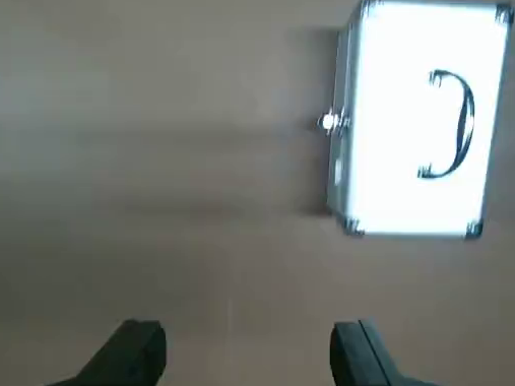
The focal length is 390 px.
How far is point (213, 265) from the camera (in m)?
0.612
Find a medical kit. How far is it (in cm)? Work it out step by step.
Position in the image: (425, 122)
Endpoints: (391, 233), (426, 2)
Size in pixels = sqrt((426 - 391)^2 + (233 - 2)^2) = 234 px
Real size ≈ 25.7 cm
Depth = focal length * real size / size in pixels = 390 * 25.7 / 234 = 42.8 cm
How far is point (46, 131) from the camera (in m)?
0.573
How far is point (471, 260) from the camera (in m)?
0.603
